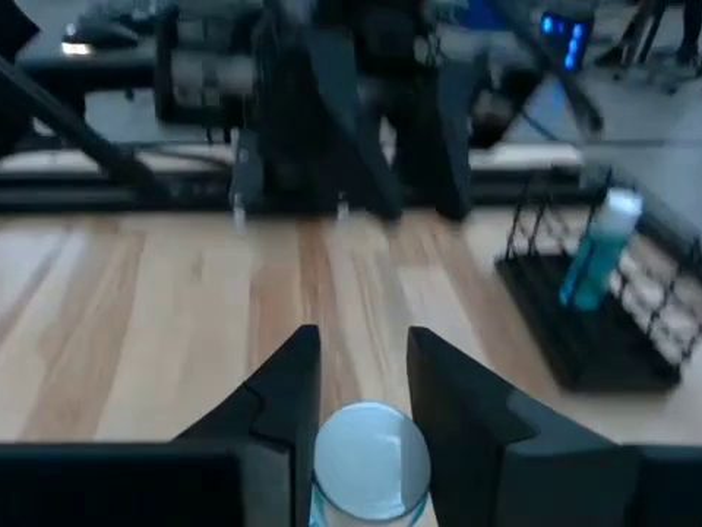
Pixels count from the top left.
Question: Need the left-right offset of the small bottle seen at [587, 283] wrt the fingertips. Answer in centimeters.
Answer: right by 19.2

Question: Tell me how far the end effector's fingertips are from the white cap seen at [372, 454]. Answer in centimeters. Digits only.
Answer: 2.9

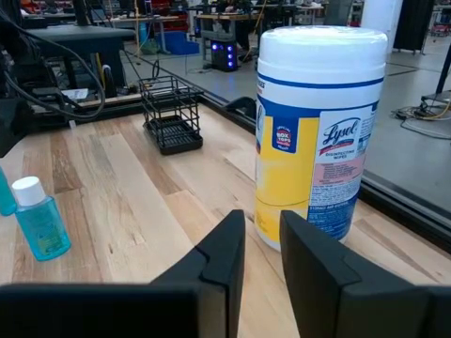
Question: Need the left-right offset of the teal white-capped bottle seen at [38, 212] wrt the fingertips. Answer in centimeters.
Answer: left by 20.1

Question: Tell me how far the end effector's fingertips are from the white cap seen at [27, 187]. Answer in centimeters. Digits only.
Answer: 26.5

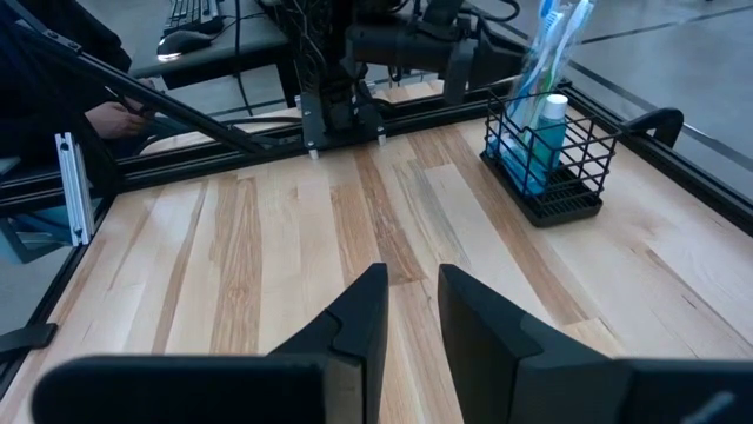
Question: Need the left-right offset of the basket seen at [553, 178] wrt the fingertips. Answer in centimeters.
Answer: right by 20.1

